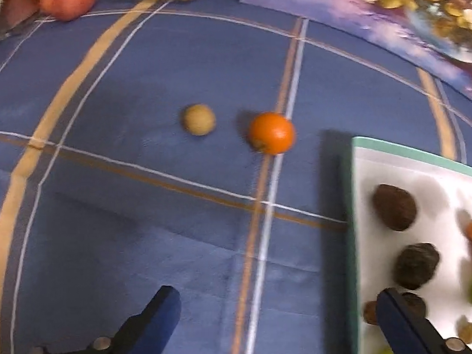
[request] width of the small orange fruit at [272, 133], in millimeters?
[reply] ~36 millimeters
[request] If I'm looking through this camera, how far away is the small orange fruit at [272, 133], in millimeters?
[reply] ~192 millimeters
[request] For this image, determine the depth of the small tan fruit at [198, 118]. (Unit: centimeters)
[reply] ~19.2 centimeters
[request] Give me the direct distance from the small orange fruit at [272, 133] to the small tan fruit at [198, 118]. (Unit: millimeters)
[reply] ~60 millimeters
